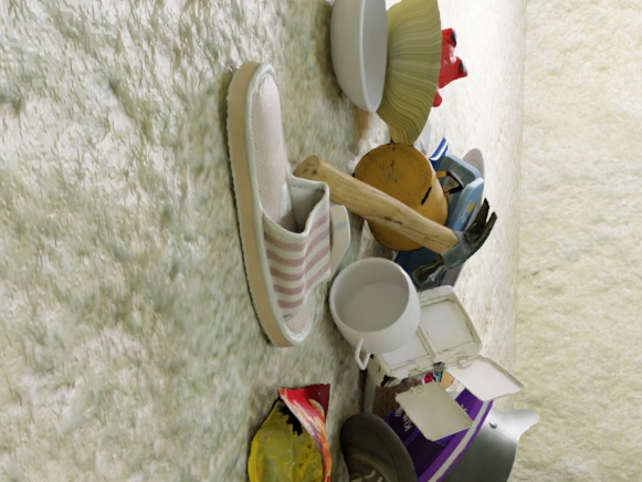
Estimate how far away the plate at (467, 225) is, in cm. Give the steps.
Opposite edges: (456, 156), (451, 287)
Physical span parallel to the image plane: about 17.6 cm
Span in pixels = sqrt((456 - 451)^2 + (287 - 156)^2) = 131 px
Focal length: about 1010 px
Depth = focal length * physical span / span in pixels = 1010 * 17.6 / 131 = 135.7 cm
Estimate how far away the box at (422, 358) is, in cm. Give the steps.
Opposite edges: (421, 292), (500, 397)
Physical span parallel to the image plane: about 15.0 cm
Span in pixels = sqrt((500 - 421)^2 + (397 - 292)^2) = 131 px
Depth = focal length * physical span / span in pixels = 1010 * 15.0 / 131 = 115.6 cm
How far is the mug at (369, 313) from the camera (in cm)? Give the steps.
Opposite edges: (352, 262), (399, 348)
Physical span parallel to the image plane: about 10.6 cm
Span in pixels = sqrt((399 - 352)^2 + (348 - 262)^2) = 98 px
Depth = focal length * physical span / span in pixels = 1010 * 10.6 / 98 = 109.2 cm
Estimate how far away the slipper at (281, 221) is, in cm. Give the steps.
Opposite edges: (254, 61), (294, 346)
Physical span parallel to the image plane: about 24.4 cm
Span in pixels = sqrt((294 - 254)^2 + (346 - 61)^2) = 288 px
Depth = focal length * physical span / span in pixels = 1010 * 24.4 / 288 = 85.6 cm
